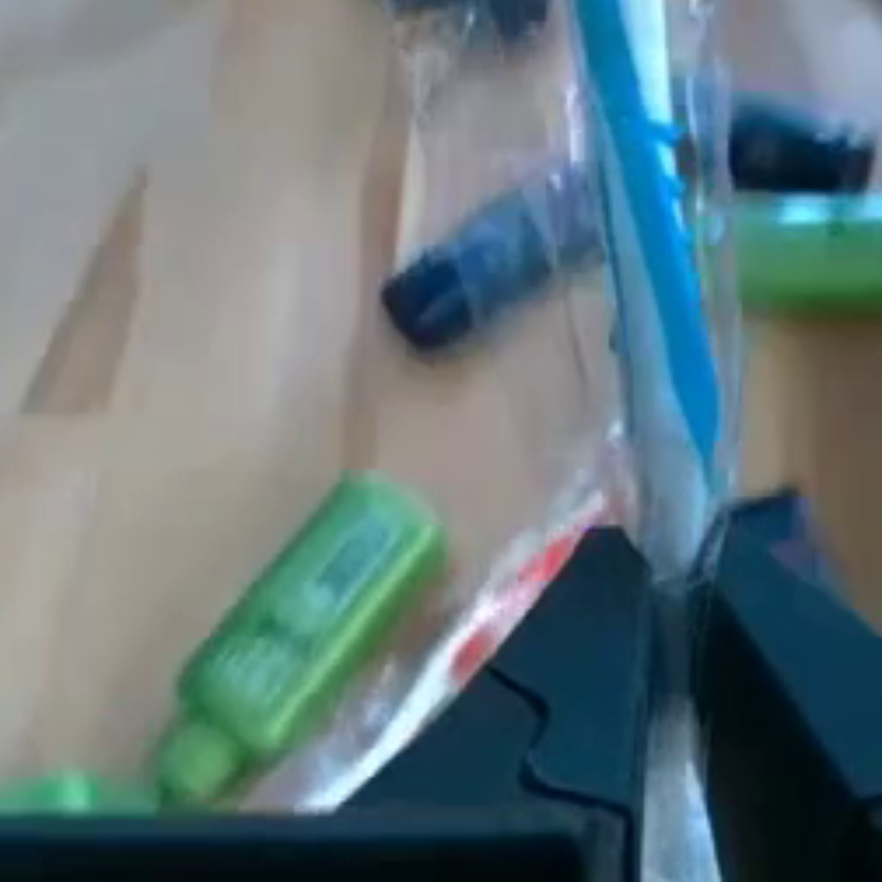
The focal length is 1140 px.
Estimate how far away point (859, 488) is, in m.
0.348
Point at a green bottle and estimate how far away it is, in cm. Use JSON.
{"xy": [271, 670], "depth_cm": 30.1}
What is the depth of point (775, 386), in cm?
37.1
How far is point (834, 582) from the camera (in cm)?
33.1
